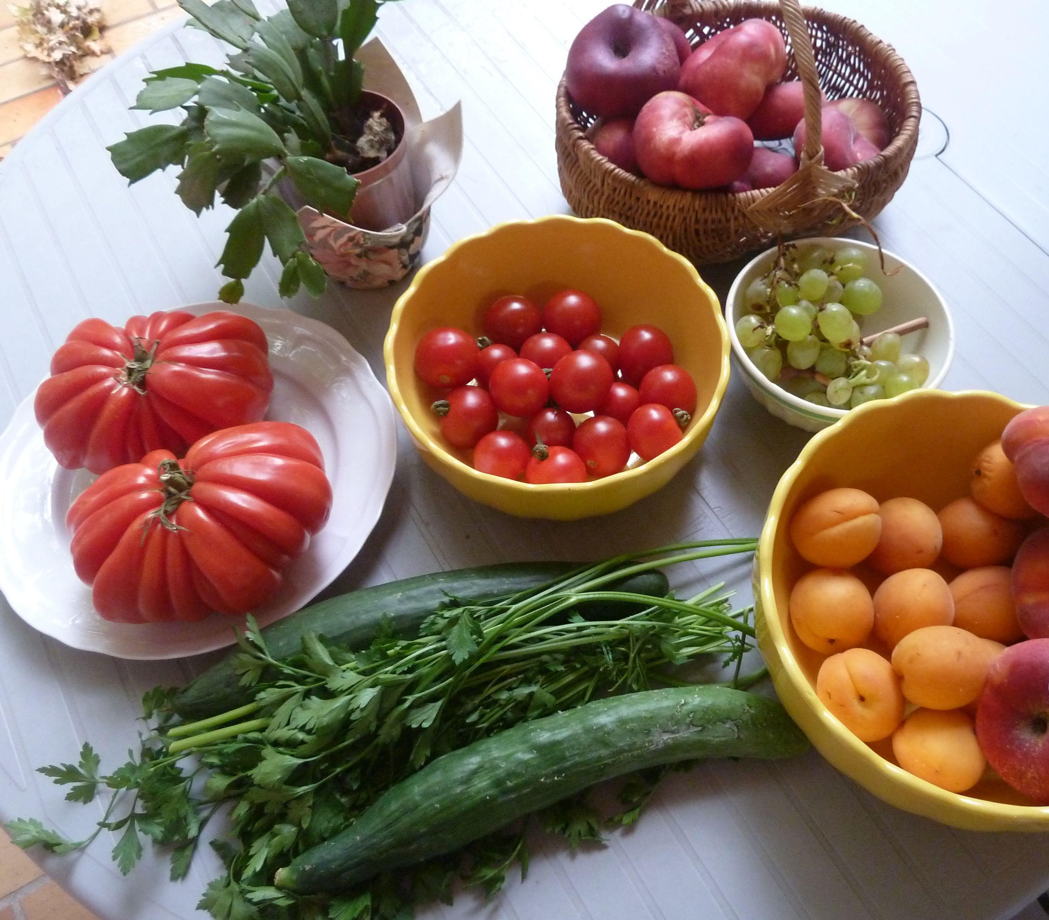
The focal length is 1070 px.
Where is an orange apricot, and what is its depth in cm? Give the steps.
Position in the image: (836, 528)
Edge pixels: (793, 543), (877, 514)
Size in the image = √((877 − 793)² + (543 − 514)²) = 89 px
Actual size ≈ 4.3 cm
Distance from the camera = focal length × actual size / size in the image = 1070 × 4.3 / 89 = 51.7 cm
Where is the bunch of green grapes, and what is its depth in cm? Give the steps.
Position in the image: (823, 329)
Edge pixels: (765, 275), (897, 394)
Size in the image = √((897 − 765)² + (394 − 275)²) = 178 px
Actual size ≈ 10.1 cm
Distance from the camera = focal length × actual size / size in the image = 1070 × 10.1 / 178 = 60.7 cm
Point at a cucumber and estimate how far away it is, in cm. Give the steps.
Position in the image: (539, 774)
Edge pixels: (279, 871), (778, 703)
Size in the image = √((778 − 279)² + (871 − 703)²) = 527 px
Actual size ≈ 25.3 cm
Distance from the camera = focal length × actual size / size in the image = 1070 × 25.3 / 527 = 51.4 cm
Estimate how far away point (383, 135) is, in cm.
63.5
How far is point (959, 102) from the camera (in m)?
0.756
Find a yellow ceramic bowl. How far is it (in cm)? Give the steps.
Position in the image: (538, 276)
Edge pixels: (387, 361), (724, 323)
Size in the image = √((724 − 387)² + (361 − 323)²) = 339 px
Actual size ≈ 20.2 cm
Distance from the camera = focal length × actual size / size in the image = 1070 × 20.2 / 339 = 63.8 cm
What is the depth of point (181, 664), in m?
0.579
